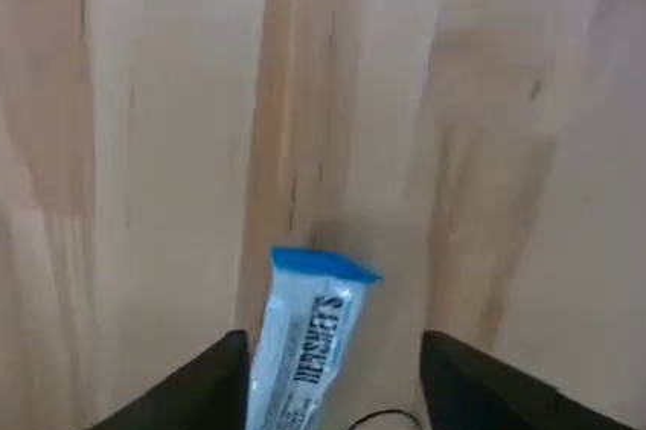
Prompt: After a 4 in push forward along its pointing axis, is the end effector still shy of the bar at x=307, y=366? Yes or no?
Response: no

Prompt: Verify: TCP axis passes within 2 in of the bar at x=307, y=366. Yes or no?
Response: yes

